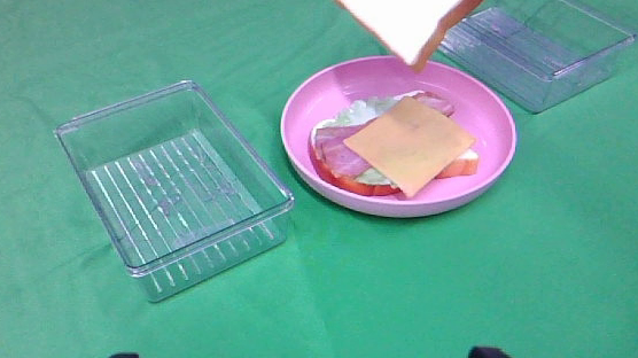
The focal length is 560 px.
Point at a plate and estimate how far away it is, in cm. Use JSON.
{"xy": [343, 83], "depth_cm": 57.9}
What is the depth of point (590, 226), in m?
0.47
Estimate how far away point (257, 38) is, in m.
0.68
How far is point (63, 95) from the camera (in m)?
0.61
